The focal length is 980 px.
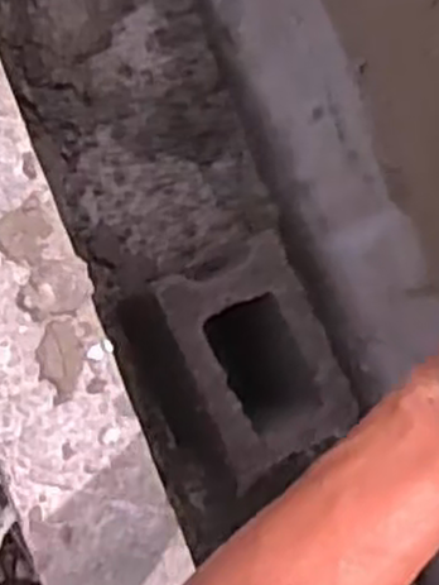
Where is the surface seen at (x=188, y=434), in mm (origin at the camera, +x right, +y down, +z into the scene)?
(-29, 128, 889)

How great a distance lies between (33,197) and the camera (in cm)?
58.4

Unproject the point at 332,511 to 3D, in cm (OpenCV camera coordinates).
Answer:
(4.7, 9.1, 41.4)

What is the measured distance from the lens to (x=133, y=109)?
885 millimetres

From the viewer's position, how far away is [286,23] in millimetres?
717

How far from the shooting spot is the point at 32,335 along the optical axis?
1.892 ft

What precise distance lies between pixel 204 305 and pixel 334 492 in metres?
0.31

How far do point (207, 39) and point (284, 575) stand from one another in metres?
0.60

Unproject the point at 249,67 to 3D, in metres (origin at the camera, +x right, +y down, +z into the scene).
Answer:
(0.023, -0.187, 0.829)

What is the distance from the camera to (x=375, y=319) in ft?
2.53

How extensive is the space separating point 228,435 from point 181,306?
0.10 m

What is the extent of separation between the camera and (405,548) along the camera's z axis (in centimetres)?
41.4

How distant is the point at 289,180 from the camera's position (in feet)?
2.74

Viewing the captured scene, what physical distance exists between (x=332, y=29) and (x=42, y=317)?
0.27m

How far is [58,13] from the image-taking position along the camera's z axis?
2.941 ft

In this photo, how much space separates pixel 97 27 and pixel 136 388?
33.3 cm

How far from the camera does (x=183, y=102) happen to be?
87.6 cm
